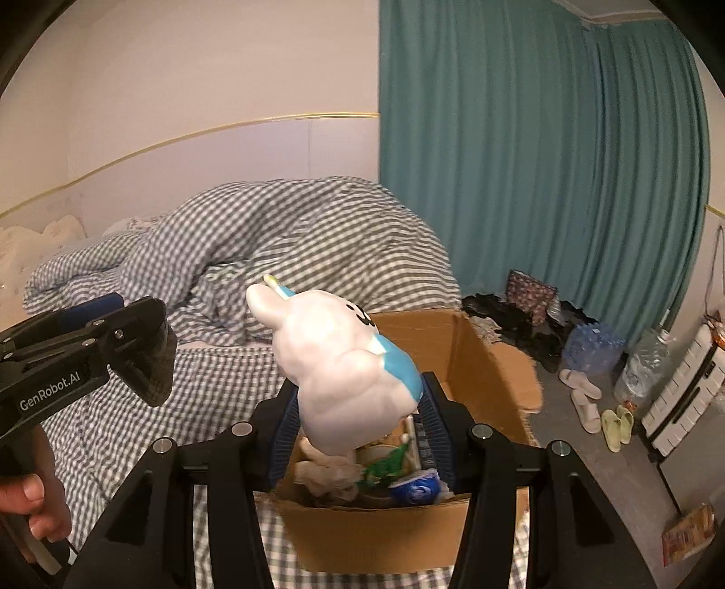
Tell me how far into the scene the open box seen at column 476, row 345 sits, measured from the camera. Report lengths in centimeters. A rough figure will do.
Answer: It's about 35 cm away.
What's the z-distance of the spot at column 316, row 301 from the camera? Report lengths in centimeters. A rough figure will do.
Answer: Its depth is about 10 cm.
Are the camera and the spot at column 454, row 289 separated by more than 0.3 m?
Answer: yes
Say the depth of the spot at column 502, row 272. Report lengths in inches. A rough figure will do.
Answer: 68 in from the camera.
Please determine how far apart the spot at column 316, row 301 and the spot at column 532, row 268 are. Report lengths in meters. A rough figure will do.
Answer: Roughly 2.07 m in a straight line.
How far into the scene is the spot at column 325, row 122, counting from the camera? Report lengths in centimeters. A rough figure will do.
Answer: About 111 cm.
